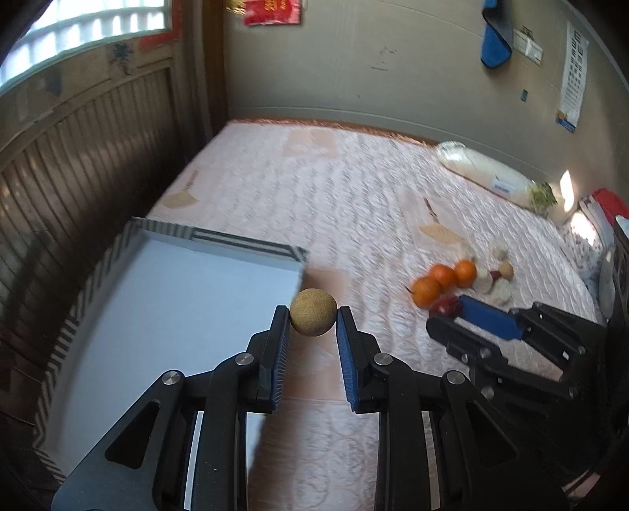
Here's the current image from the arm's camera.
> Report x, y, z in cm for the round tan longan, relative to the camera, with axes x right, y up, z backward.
(0.1, -2.9, -11.4)
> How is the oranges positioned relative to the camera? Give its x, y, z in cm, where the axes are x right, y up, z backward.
(14.0, -2.2, -23.1)
